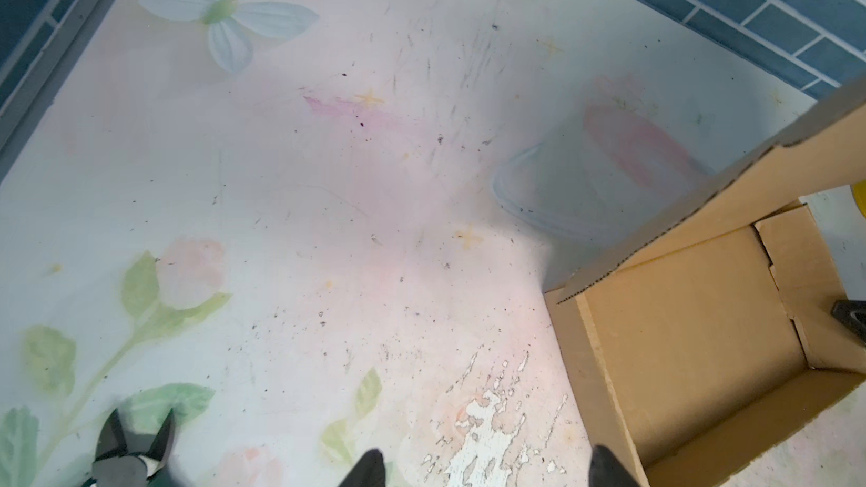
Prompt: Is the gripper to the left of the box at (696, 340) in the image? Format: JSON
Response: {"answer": true}

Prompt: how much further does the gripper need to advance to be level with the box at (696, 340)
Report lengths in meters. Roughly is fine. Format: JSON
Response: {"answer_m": 0.21}

